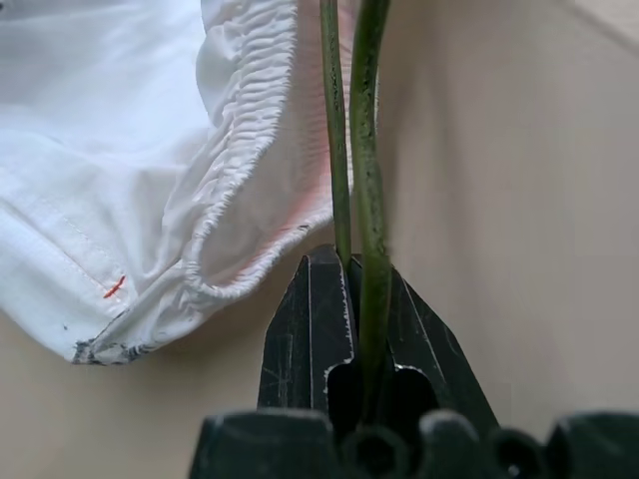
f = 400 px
1. How far away from the viewer does point (448, 348) sit?
6.3 centimeters
2. Estimate the real-world distance between point (350, 350) and point (385, 405).
1.1 centimeters
3. Report the depth value at point (375, 388).
6.3 centimeters
